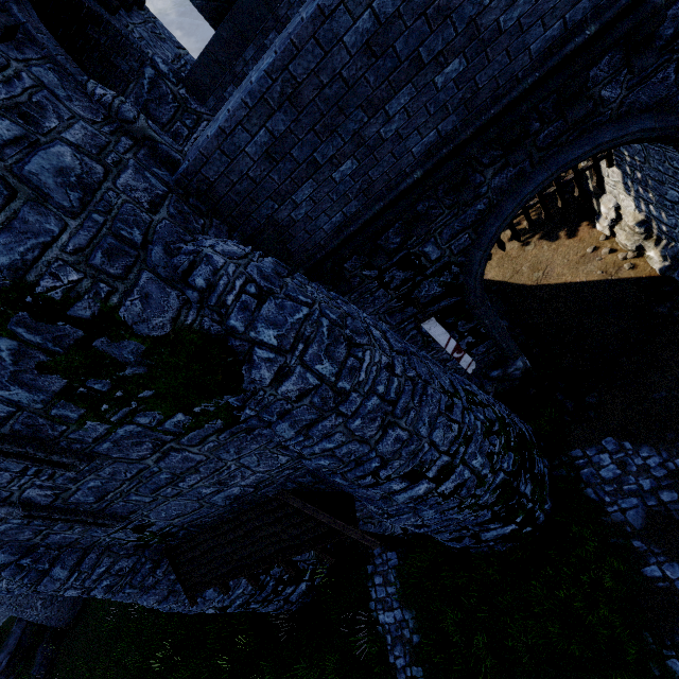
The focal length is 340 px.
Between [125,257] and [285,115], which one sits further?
[285,115]

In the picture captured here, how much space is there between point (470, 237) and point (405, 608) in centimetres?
1080

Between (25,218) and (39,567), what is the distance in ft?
29.8

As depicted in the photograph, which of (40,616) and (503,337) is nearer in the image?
(503,337)

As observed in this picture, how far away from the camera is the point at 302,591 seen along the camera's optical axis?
11.9m

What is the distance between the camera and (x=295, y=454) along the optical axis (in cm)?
620

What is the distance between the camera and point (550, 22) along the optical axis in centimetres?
441

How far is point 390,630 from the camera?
10.3 metres

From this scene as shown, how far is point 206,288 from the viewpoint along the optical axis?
416 centimetres

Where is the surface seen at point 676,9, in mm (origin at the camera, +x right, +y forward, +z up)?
(4845, 4883, 4753)

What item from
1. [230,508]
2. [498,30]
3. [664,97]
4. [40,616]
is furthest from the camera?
[40,616]

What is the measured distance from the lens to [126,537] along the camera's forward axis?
8.16m

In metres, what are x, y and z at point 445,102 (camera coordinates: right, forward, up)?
(1.53, 4.91, 3.43)

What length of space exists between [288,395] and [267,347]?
78 centimetres

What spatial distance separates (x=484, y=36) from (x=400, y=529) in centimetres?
1170

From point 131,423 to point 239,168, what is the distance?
4.07 metres

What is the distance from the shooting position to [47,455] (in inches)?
193

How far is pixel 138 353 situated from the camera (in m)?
3.84

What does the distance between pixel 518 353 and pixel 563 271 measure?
469cm

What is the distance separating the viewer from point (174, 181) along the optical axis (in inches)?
204

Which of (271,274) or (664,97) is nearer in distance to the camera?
(271,274)

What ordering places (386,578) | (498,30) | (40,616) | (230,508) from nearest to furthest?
(498,30)
(230,508)
(386,578)
(40,616)

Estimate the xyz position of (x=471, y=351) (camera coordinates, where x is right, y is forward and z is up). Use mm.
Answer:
(3945, 10141, -364)
